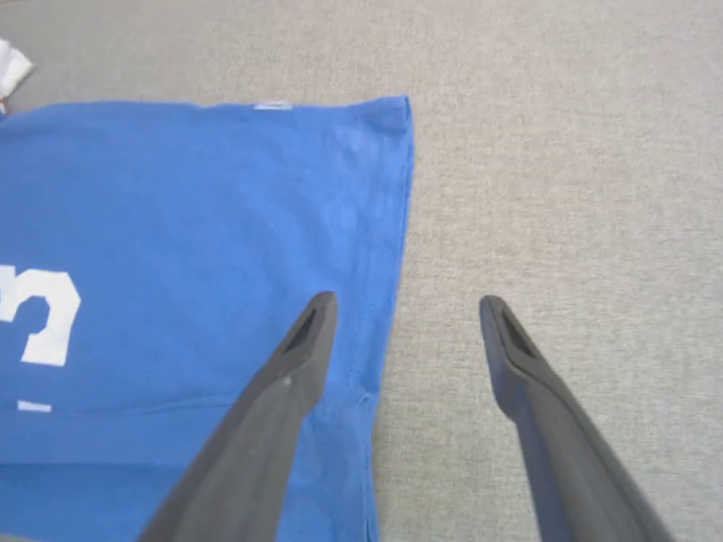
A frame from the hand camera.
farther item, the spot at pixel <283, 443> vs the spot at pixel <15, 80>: spot at pixel <15, 80>
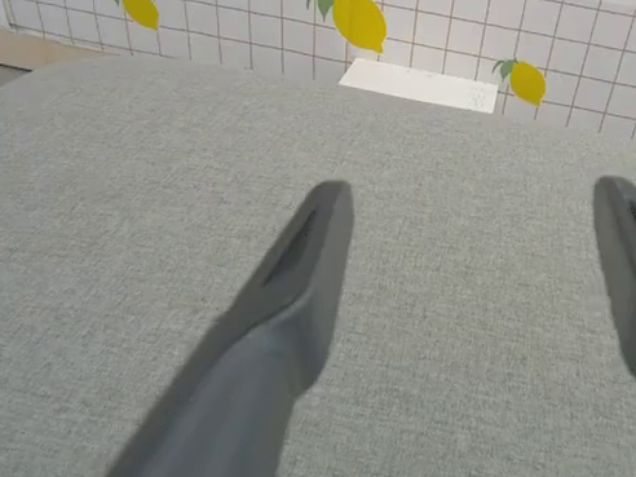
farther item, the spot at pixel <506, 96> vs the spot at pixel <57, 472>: spot at pixel <506, 96>
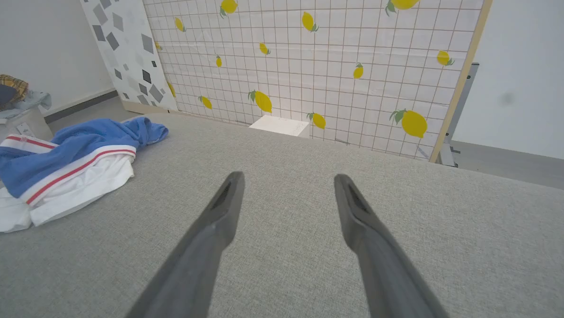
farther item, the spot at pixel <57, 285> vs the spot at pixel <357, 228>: spot at pixel <57, 285>
